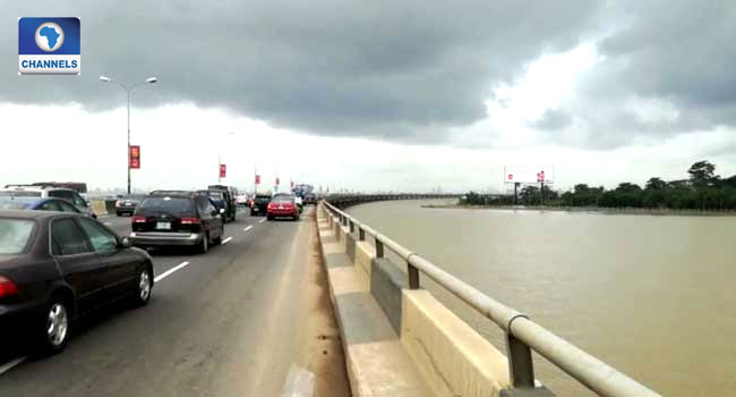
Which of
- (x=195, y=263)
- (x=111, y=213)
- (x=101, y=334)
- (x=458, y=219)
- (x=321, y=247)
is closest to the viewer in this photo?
(x=101, y=334)

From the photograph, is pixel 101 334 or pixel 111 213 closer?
pixel 101 334

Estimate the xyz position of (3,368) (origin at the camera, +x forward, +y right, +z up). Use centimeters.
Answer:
(610, -359, -167)

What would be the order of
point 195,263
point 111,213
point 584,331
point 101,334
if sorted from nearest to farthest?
1. point 101,334
2. point 584,331
3. point 195,263
4. point 111,213

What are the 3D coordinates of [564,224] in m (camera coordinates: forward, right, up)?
(68.81, 21.89, -2.84)

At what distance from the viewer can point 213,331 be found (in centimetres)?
795

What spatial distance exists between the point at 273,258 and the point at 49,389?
11865 mm

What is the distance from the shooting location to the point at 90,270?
7508 millimetres

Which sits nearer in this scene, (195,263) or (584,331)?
(584,331)

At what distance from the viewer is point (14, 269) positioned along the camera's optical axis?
604 centimetres

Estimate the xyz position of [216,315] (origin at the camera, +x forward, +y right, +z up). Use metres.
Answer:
(8.96, -2.19, -1.70)

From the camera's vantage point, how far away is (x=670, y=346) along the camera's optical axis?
37.2ft

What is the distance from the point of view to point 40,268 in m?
6.42

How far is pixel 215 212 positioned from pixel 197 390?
49.4 ft

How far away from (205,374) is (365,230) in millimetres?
6315

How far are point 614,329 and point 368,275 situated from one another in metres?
6.06

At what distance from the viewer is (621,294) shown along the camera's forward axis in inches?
716

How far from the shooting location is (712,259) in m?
30.2

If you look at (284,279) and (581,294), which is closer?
(284,279)

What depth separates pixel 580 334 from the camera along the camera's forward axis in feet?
39.6

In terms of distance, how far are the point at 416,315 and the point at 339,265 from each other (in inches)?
291

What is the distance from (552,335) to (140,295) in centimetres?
785

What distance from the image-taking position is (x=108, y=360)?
6.47m
